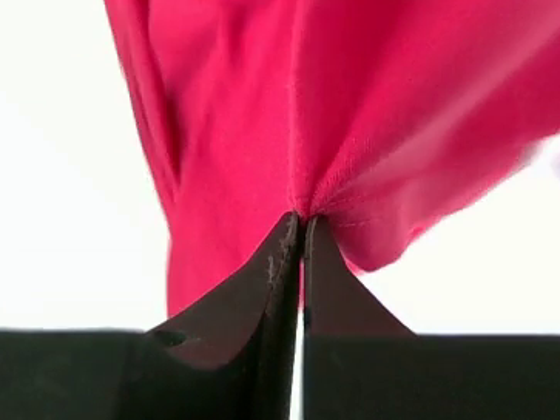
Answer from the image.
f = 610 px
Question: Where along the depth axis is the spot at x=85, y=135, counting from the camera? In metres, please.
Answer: I'd estimate 0.54m.

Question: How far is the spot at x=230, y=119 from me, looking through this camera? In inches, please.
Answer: It's roughly 16in from the lens.

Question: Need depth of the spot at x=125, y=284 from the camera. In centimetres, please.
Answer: I'd estimate 54cm.

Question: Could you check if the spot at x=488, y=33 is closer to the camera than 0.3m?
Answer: yep

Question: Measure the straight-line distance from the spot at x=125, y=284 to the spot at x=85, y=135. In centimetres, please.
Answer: roughly 13cm

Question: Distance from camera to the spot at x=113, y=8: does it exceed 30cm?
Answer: yep

